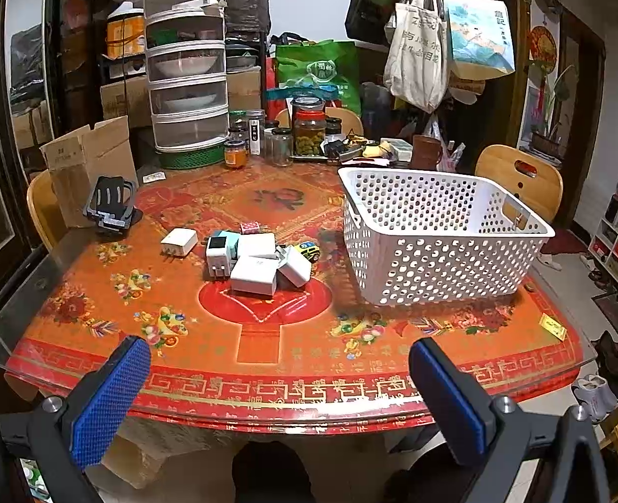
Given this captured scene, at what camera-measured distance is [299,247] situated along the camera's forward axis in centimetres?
56.9

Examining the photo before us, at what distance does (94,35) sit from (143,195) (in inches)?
46.73

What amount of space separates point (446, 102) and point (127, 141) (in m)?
1.354

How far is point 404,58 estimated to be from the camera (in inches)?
41.39

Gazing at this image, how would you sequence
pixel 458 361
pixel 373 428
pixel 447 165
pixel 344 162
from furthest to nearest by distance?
pixel 447 165 → pixel 344 162 → pixel 458 361 → pixel 373 428

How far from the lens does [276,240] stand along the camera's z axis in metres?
0.592

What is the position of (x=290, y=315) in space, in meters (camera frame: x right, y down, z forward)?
(-0.026, 0.091, 0.427)

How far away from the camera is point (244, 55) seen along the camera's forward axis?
3.939 feet

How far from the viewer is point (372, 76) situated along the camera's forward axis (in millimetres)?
1566

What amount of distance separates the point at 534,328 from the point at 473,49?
106.0 cm

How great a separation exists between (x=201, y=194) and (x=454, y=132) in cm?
124.4

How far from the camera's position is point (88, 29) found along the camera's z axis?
3.082 ft

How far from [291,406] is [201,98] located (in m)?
0.911

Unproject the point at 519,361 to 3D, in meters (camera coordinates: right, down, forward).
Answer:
(0.318, 0.161, 0.357)

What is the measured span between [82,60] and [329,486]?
2073 mm

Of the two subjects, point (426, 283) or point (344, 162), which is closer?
point (426, 283)

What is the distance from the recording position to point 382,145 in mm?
1043

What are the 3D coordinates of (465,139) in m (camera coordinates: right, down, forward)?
(0.844, -0.584, 1.403)

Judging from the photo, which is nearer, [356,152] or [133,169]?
[133,169]

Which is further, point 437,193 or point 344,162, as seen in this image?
point 344,162

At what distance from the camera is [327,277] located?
0.504m

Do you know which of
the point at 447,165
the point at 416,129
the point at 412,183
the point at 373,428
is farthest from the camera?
the point at 416,129

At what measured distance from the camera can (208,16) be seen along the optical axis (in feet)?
2.323
